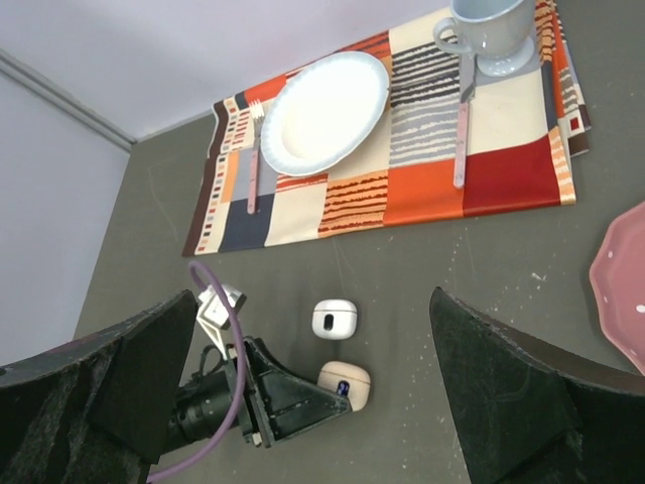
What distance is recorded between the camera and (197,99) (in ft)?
2.592

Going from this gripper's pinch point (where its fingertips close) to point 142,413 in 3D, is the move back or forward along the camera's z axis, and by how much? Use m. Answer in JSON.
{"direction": "back", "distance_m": 0.045}

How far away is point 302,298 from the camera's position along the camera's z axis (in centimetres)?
50.3

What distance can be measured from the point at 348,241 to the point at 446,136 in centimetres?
17.6

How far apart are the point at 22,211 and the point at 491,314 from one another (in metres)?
0.817

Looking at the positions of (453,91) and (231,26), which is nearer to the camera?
(453,91)

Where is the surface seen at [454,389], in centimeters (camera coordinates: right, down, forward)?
(4.1, 4.5, 12.4)

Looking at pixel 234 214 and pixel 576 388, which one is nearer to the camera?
pixel 576 388

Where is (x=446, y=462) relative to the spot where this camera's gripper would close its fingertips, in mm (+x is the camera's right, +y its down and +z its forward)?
(117, 176, 206)

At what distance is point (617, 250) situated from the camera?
0.337 m

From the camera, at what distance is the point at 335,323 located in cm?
44.1

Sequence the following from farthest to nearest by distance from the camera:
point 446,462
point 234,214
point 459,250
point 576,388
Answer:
point 234,214 → point 459,250 → point 446,462 → point 576,388

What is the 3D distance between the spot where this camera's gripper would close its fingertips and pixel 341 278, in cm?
33.8

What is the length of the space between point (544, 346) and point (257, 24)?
670 millimetres

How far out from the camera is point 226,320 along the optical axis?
1.276ft

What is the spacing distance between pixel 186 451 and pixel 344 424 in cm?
23.0

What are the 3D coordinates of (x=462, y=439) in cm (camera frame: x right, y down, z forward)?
(4.1, 5.7, 11.6)

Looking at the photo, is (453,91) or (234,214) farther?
(234,214)

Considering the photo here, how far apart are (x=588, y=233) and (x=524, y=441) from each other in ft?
1.165

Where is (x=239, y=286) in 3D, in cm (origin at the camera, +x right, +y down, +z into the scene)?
(-11.9, 6.0, 56.7)

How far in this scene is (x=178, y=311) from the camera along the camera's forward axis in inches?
5.15

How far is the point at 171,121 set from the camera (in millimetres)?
851

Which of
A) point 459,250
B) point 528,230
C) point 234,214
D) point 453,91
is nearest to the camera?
point 528,230

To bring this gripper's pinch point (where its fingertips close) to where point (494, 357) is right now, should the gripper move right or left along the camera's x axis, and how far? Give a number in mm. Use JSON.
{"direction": "right", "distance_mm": 46}

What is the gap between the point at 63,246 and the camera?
786mm

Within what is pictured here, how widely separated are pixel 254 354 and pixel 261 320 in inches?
5.81

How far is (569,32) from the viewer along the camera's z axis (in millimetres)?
454
